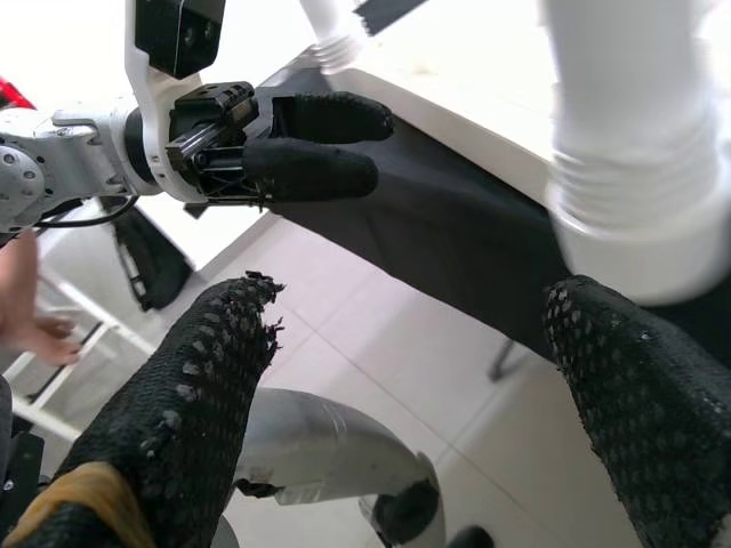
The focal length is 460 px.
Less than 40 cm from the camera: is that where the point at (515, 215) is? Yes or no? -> Yes
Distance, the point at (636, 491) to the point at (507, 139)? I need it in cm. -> 19.2 cm
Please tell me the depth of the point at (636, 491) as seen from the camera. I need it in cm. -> 6.8 cm
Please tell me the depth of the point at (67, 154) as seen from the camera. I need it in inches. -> 9.9 in
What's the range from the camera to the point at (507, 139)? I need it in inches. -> 9.1 in
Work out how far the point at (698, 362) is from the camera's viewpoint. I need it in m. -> 0.065 m
